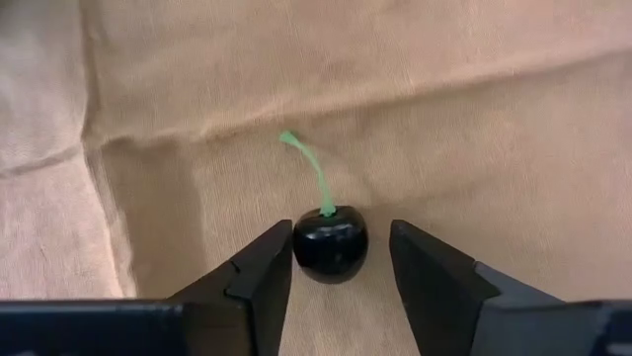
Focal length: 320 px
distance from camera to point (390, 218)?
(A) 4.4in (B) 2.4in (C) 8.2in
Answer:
A
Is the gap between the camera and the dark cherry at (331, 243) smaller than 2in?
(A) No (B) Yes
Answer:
A
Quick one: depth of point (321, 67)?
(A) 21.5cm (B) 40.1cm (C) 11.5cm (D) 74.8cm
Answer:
C
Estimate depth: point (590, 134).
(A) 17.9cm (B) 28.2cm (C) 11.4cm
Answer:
C
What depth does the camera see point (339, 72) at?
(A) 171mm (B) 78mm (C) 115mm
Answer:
C
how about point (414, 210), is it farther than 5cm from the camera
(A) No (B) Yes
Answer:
B
